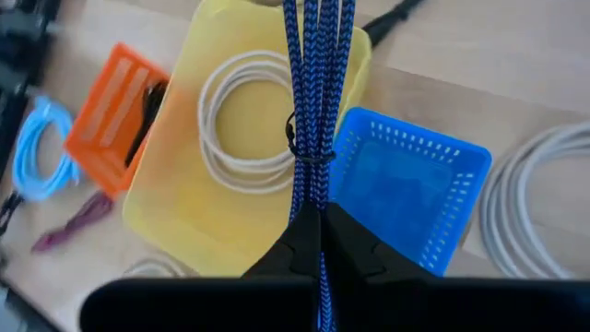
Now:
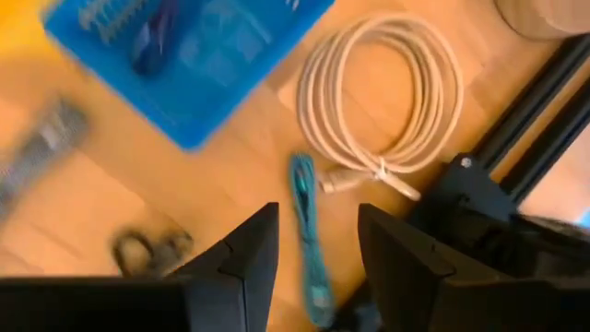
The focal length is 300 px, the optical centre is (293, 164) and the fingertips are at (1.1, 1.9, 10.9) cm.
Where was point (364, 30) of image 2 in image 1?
[541, 152]
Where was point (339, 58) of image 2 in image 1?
[516, 187]
